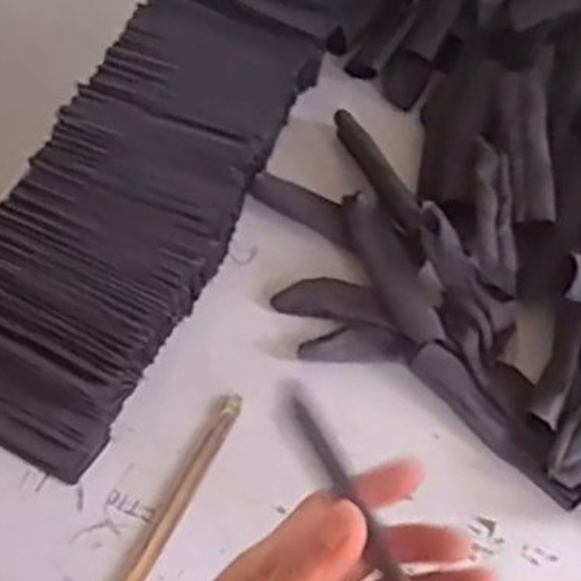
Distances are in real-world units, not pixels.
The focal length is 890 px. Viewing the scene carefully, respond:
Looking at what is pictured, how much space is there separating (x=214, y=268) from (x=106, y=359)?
0.437 ft

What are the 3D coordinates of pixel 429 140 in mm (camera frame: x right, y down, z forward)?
(119, -126, 795)

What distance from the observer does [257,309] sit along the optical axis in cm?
68.9

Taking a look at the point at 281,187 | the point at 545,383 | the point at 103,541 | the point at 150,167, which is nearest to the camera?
the point at 103,541

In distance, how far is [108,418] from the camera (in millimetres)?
605

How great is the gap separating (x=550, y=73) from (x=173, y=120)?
0.32 metres

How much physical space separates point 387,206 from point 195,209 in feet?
0.53

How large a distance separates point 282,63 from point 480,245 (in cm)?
24.6

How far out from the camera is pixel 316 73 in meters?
0.84

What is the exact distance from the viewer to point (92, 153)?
70.4 cm

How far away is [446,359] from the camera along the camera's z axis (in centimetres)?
65.1

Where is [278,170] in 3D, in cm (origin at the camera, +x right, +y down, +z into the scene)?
(-1.1, -9.9, 77.9)

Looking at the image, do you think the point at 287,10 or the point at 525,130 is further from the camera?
the point at 287,10

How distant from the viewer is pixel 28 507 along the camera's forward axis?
574 millimetres

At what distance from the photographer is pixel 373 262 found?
699mm

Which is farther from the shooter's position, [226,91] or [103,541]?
[226,91]

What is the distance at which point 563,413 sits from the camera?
623 mm

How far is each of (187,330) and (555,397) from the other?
272mm

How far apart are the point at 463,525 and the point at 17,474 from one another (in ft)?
1.01

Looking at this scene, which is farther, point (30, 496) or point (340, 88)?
point (340, 88)

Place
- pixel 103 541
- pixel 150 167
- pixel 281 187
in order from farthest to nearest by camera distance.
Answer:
pixel 281 187 > pixel 150 167 > pixel 103 541

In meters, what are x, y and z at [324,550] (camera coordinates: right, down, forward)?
(0.012, 0.091, 0.303)

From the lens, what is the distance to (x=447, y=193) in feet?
2.37
